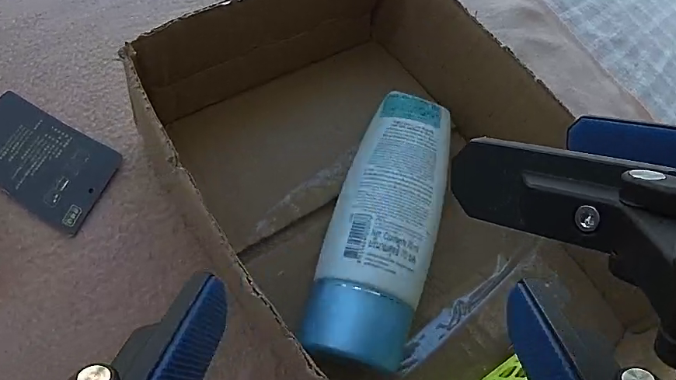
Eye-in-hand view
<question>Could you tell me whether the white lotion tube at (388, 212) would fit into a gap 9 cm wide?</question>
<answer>Yes</answer>
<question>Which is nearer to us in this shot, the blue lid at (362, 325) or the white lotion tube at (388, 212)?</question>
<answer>The blue lid</answer>
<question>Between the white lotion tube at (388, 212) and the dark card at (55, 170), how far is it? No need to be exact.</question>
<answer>17 cm</answer>
